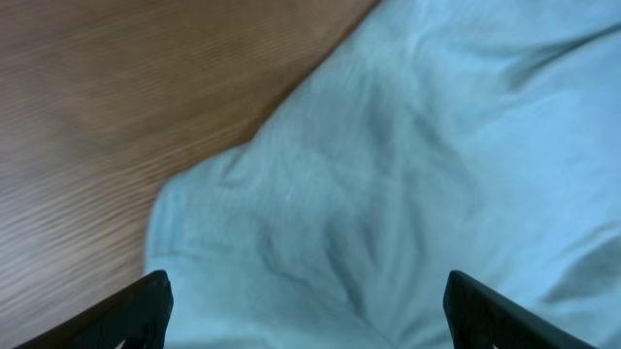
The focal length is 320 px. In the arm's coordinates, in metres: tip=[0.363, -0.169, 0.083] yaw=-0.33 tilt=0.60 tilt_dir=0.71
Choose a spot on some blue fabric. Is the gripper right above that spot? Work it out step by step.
Blue fabric: pixel (430, 166)
Going straight down, the gripper lands at: (257, 240)
Gap right in the image ≈ 0.121 m
Gap up in the image ≈ 0.048 m
Image right, in the arm's axes = (cos(yaw), sin(yaw)) = (cos(-0.33), sin(-0.33)) = (0.946, -0.324)
Image up, in the arm's axes = (-sin(yaw), cos(yaw)) = (0.324, 0.946)
Move = gap right * image right + gap up * image up = 0.121 * (0.946, -0.324) + 0.048 * (0.324, 0.946) = (0.130, 0.006) m
Goal = tip + move = (0.363, -0.169) + (0.130, 0.006) = (0.493, -0.163) m
Distance to move = sqrt(0.130^2 + 0.006^2) = 0.130 m
Lined up (within 0.02 m)? 0.130 >= 0.02, so no
